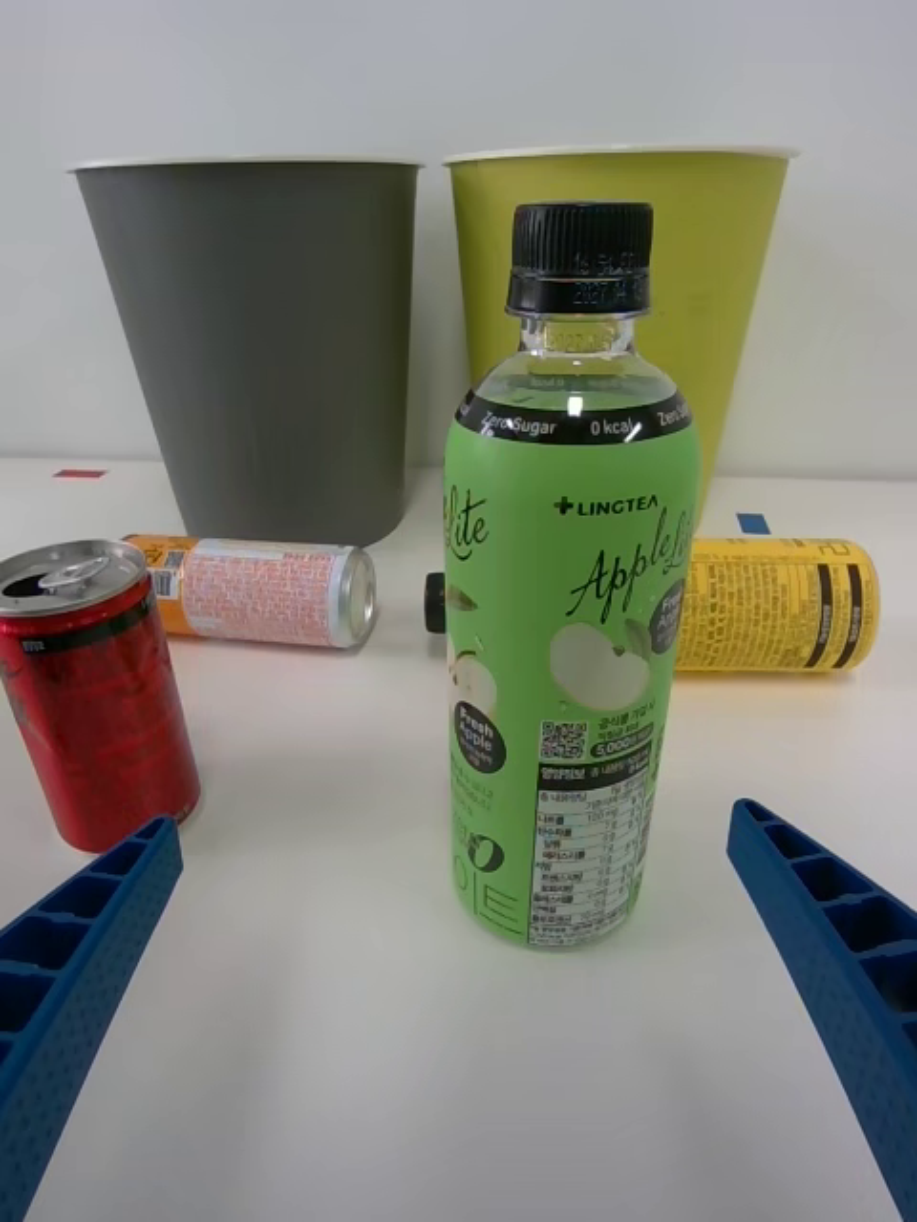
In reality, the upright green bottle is 59 millimeters wide.
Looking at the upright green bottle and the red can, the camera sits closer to the upright green bottle.
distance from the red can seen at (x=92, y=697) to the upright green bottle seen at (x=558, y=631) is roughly 154 millimeters
